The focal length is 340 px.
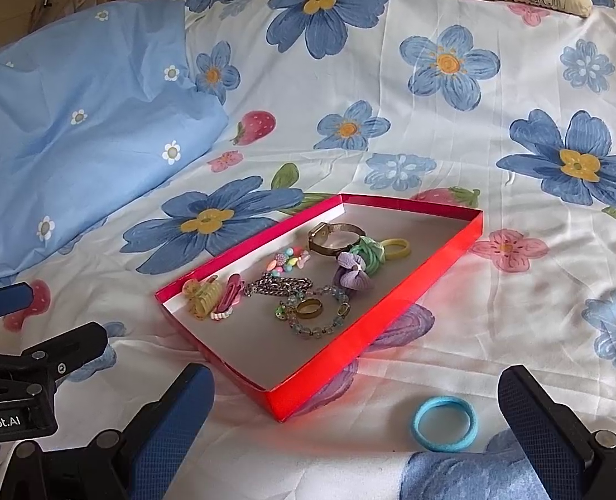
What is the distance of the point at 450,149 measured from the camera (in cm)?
54.2

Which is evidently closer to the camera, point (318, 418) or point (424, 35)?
point (318, 418)

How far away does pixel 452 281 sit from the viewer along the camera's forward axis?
284mm

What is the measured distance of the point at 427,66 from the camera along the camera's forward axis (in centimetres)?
53.7

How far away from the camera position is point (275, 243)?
1.375 ft

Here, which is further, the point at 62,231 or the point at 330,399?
the point at 62,231

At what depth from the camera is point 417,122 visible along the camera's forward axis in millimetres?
584

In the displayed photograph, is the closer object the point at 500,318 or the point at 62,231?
the point at 500,318

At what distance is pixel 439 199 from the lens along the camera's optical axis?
0.43m

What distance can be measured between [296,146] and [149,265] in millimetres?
383

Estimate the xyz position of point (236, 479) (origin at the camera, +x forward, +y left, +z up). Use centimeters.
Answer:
(13.8, 3.8, -11.0)

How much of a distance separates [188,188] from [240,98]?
0.953ft

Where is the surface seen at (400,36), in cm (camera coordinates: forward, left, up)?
(53.9, -15.9, 40.4)

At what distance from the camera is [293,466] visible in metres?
0.14

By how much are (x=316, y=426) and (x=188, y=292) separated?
0.20m

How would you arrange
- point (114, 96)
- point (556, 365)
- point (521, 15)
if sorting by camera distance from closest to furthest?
point (556, 365)
point (521, 15)
point (114, 96)

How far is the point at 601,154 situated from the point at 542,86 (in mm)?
166

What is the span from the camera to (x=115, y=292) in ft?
1.21

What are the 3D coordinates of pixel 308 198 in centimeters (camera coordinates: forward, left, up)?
(51.8, -0.1, 7.7)

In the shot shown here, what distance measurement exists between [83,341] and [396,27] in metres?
0.67

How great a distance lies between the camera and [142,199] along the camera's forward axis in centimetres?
63.9

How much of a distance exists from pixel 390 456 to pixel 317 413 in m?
0.06

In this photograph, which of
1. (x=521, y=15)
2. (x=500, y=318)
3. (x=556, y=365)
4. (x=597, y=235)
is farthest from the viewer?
(x=521, y=15)
